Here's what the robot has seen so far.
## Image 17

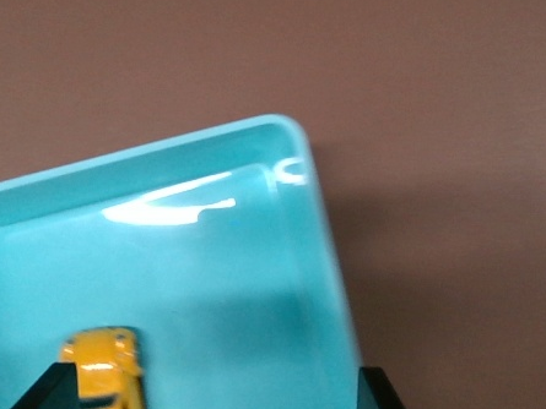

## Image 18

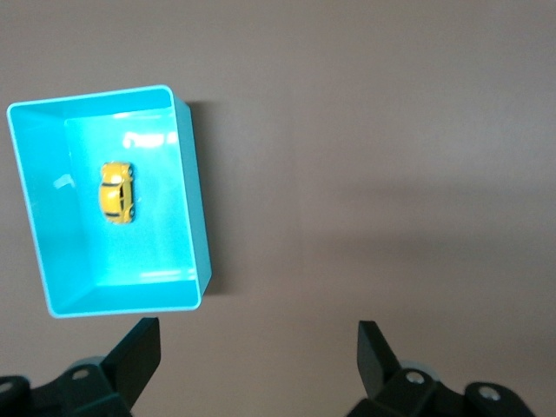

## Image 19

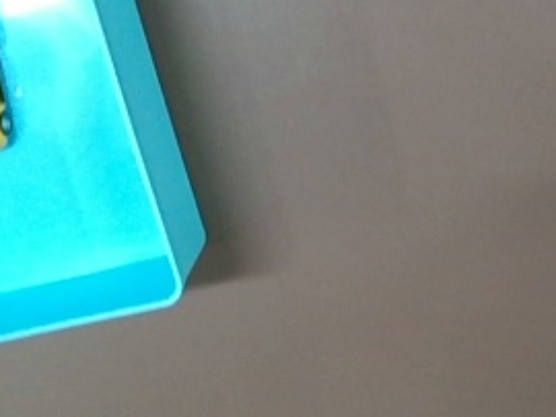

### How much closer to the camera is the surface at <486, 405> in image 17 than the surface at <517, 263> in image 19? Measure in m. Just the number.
0.289

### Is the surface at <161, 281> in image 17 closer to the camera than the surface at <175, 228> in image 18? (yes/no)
Yes

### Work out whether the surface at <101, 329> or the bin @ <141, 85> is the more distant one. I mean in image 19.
surface at <101, 329>

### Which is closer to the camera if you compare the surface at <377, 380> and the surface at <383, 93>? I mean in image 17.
surface at <377, 380>

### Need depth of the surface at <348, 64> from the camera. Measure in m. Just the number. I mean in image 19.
0.596

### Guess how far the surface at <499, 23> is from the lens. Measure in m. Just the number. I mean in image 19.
0.568

